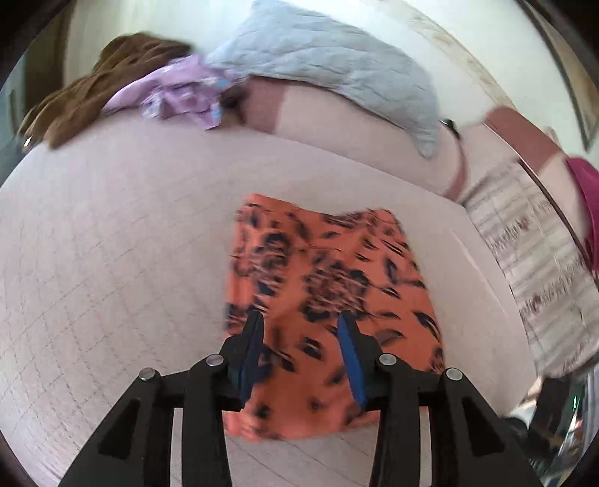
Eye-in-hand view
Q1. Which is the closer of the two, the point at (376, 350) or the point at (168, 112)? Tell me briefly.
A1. The nearer one is the point at (376, 350).

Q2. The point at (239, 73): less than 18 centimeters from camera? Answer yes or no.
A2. no

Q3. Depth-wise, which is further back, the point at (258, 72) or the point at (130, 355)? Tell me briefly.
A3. Farther: the point at (258, 72)

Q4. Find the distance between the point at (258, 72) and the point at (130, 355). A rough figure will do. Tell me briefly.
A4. That's roughly 54 centimeters.

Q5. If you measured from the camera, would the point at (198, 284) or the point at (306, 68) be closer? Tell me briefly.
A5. The point at (198, 284) sits closer.

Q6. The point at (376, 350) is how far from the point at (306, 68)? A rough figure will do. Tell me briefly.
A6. Straight line: 52 centimeters.

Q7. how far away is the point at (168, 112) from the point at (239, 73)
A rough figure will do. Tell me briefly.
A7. Best guess: 18 centimeters.

